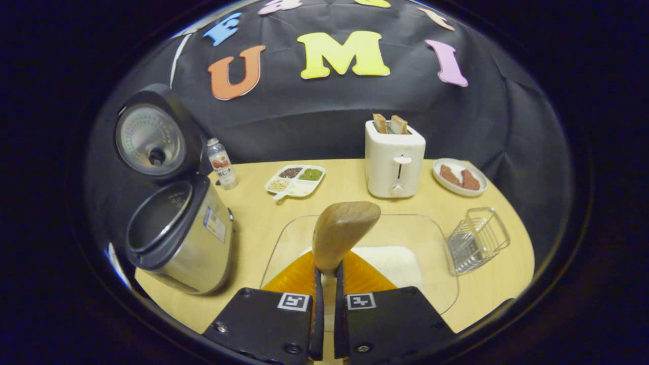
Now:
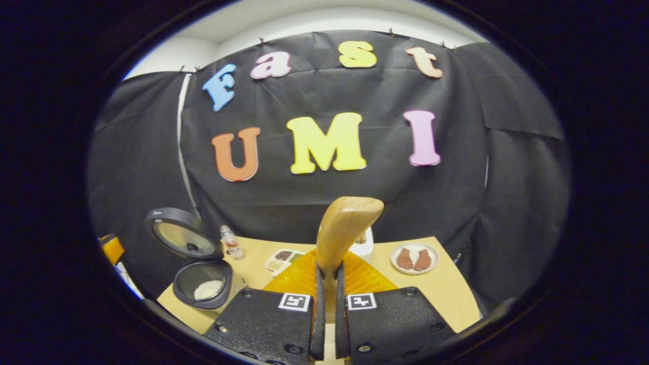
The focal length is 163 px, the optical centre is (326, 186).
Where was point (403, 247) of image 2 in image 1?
[442, 164]
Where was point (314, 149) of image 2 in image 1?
[329, 56]
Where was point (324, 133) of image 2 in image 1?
[341, 43]
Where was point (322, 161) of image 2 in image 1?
[338, 66]
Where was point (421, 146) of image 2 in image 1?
[447, 67]
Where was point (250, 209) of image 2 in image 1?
[249, 128]
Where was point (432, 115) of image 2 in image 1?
[453, 49]
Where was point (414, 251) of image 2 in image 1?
[455, 170]
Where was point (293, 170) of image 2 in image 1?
[303, 75]
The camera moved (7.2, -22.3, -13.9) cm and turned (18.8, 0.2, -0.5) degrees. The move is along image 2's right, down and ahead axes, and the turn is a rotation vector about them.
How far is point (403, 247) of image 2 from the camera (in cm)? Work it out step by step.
In image 1: (442, 164)
Lens distortion: too large to triangulate
Depth by eye ≈ 60.6 cm
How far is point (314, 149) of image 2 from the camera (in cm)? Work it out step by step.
In image 1: (329, 56)
Lens distortion: too large to triangulate
Depth by eye ≈ 76.4 cm
